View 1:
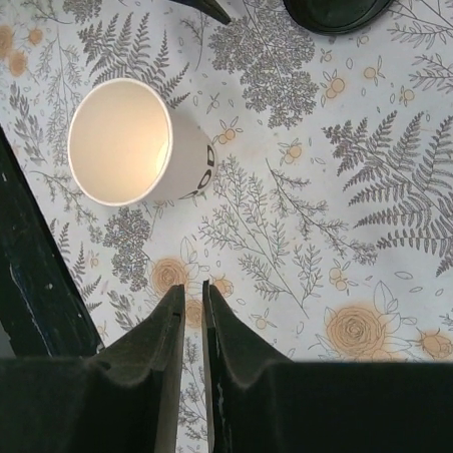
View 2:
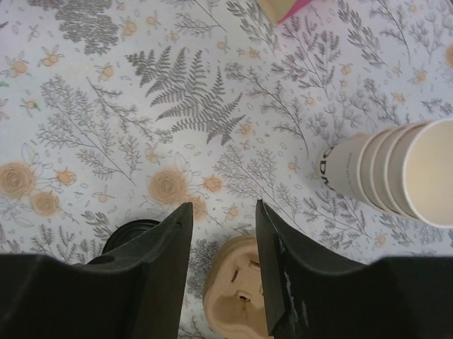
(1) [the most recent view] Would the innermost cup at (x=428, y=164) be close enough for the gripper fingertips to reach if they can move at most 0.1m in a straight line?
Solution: no
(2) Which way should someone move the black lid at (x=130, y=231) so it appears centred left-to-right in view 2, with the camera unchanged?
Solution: right
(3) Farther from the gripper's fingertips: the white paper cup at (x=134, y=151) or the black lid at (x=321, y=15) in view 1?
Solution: black lid
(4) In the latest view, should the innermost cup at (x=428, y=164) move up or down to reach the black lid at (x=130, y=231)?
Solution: down
